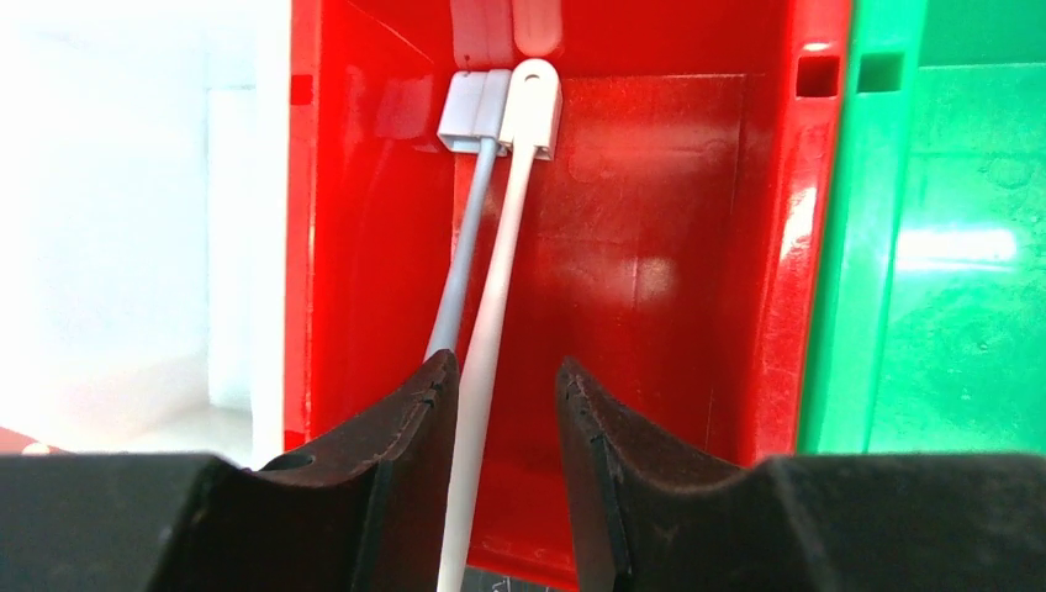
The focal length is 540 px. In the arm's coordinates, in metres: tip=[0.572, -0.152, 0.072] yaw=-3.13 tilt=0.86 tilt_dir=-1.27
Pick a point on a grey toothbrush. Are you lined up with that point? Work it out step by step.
Grey toothbrush: pixel (466, 234)
Spot straight below the gripper: (546, 343)
Offset right in the picture: about -0.020 m
Offset up in the picture: about 0.037 m
Picture right, in the arm's axes = (cos(yaw), sin(yaw)) = (cos(-3.13), sin(-3.13)) = (-1.000, -0.012)
Picture up, in the arm's axes = (-sin(yaw), cos(yaw)) = (0.012, -1.000)
Move = offset right * picture right + offset up * picture up = -0.020 * (-1.000, -0.012) + 0.037 * (0.012, -1.000) = (0.020, -0.037) m
Target = tip + move = (0.572, -0.152) + (0.020, -0.037) = (0.592, -0.189) m
Distance to move = sqrt(0.020^2 + (-0.037)^2) = 0.042 m
Lined up (within 0.02 m)? 0.042 >= 0.02, so no
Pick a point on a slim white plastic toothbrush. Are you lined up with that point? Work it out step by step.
Slim white plastic toothbrush: pixel (500, 284)
Spot straight below the gripper: (546, 343)
Offset right in the picture: about -0.006 m
Offset up in the picture: about 0.022 m
Picture right, in the arm's axes = (cos(yaw), sin(yaw)) = (cos(-3.13), sin(-3.13)) = (-1.000, -0.012)
Picture up, in the arm's axes = (-sin(yaw), cos(yaw)) = (0.012, -1.000)
Move = offset right * picture right + offset up * picture up = -0.006 * (-1.000, -0.012) + 0.022 * (0.012, -1.000) = (0.006, -0.022) m
Target = tip + move = (0.572, -0.152) + (0.006, -0.022) = (0.578, -0.174) m
Distance to move = sqrt(0.006^2 + (-0.022)^2) = 0.023 m
Lined up (within 0.02 m)? 0.023 >= 0.02, so no
